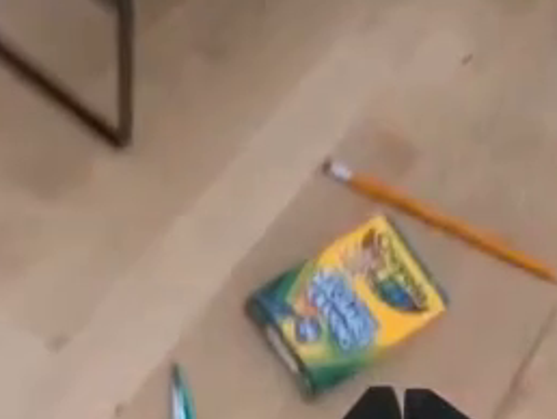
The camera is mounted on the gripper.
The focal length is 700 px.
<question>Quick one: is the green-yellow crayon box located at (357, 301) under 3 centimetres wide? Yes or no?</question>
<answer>No</answer>
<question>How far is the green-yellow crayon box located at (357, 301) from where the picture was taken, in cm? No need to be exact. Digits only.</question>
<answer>41</answer>
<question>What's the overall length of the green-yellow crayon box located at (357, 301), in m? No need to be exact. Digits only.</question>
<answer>0.11</answer>
